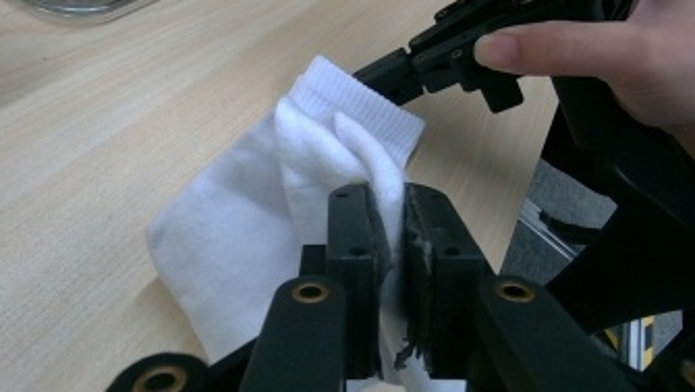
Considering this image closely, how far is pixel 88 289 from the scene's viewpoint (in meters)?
0.161

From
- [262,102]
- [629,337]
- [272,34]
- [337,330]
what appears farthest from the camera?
[629,337]

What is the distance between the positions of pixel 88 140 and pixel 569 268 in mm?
422

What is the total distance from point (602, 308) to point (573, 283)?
3.2 centimetres

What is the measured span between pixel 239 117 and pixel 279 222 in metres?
0.087

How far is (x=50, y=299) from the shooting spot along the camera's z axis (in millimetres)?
154

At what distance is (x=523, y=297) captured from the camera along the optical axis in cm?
7.0

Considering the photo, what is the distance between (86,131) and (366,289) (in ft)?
0.534

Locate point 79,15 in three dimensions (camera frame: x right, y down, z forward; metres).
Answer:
(-0.128, -0.086, 0.212)

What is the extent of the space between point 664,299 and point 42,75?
456mm

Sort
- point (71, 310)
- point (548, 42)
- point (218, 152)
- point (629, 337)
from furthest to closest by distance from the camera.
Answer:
point (629, 337) → point (218, 152) → point (548, 42) → point (71, 310)

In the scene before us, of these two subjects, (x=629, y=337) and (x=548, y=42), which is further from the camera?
(x=629, y=337)

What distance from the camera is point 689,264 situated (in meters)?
0.332

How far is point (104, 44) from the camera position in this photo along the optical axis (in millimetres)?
212

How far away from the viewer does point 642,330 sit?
1272mm

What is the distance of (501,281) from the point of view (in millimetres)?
72

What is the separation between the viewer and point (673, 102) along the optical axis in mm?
187

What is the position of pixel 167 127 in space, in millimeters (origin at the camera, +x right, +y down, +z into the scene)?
(-83, -31, 206)

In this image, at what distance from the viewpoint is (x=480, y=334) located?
68 mm

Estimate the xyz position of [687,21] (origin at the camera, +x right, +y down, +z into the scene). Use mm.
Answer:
(137, -70, 178)

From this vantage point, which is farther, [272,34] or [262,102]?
[272,34]

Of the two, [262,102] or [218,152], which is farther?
[262,102]

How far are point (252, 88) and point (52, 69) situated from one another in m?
0.090
